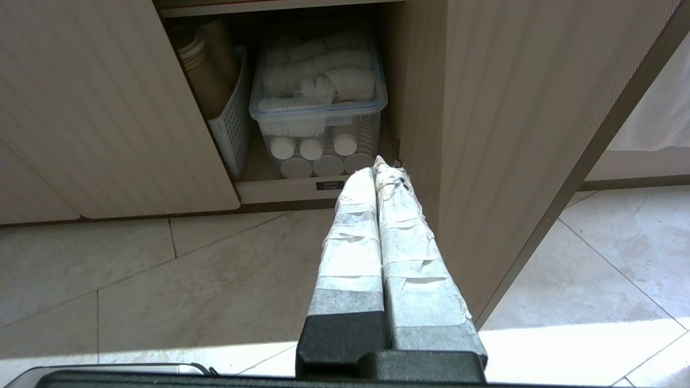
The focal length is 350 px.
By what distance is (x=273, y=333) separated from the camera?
728 millimetres

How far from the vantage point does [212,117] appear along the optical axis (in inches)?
31.81

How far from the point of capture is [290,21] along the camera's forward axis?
101.1 centimetres

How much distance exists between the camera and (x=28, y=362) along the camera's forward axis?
0.712 meters

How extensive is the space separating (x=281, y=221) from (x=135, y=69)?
0.475 m

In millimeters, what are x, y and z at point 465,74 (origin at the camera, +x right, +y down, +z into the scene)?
(138, -143, 404)

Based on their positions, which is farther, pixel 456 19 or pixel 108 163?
pixel 108 163

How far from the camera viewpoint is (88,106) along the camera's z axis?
63.1 cm

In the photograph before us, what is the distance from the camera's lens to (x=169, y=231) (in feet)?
3.007

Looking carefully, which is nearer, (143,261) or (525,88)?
(525,88)

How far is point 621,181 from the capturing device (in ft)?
2.995

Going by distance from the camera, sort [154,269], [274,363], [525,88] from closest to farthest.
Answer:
[525,88]
[274,363]
[154,269]

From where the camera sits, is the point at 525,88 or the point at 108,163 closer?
the point at 525,88

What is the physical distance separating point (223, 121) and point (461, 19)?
57.6 cm

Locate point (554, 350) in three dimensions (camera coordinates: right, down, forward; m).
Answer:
(0.413, 0.307, 0.687)

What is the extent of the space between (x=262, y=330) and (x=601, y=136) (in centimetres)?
69.3

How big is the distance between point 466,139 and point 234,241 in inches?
26.01

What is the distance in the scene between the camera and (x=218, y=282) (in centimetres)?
81.6

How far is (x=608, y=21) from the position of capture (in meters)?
0.201

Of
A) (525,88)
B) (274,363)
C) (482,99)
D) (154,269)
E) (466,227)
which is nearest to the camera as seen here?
(525,88)

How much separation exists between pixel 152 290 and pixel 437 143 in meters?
0.723

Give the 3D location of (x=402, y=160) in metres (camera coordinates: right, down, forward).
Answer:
(0.123, -0.079, 0.765)

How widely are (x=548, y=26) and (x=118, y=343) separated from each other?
35.84 inches
